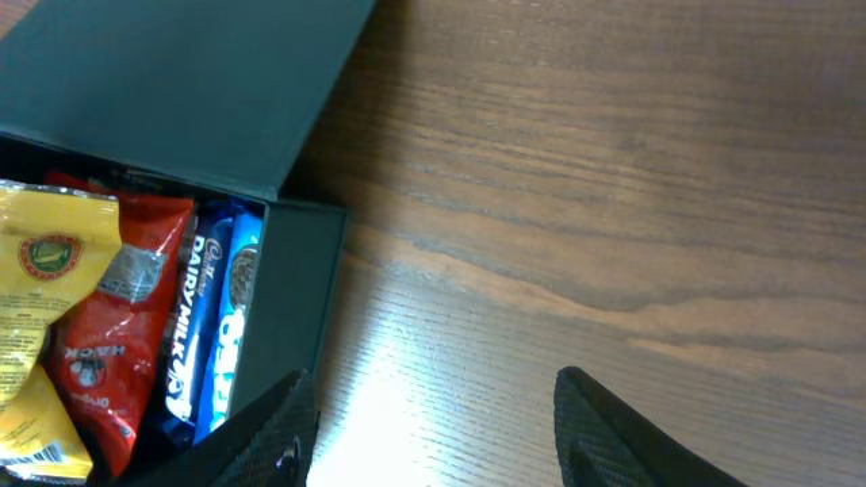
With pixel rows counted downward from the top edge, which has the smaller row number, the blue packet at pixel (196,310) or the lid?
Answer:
the lid
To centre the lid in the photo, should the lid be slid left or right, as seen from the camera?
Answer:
right
